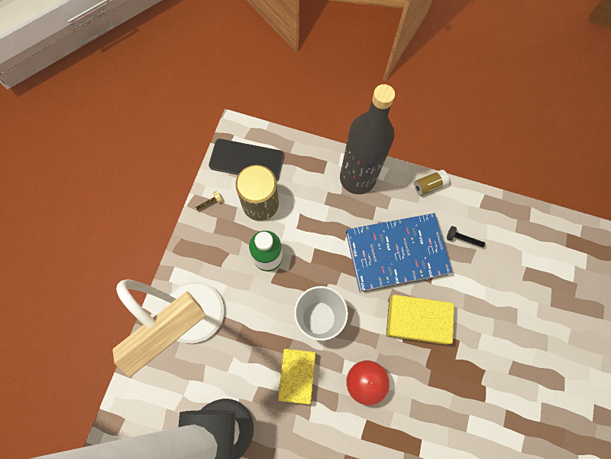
The camera sees the cup at (321, 313) at a depth of 86.4 cm.
The camera sees the spot at pixel (218, 315) at a depth of 84.6 cm.
The camera sees the bottle at (266, 250) at a depth of 79.3 cm.
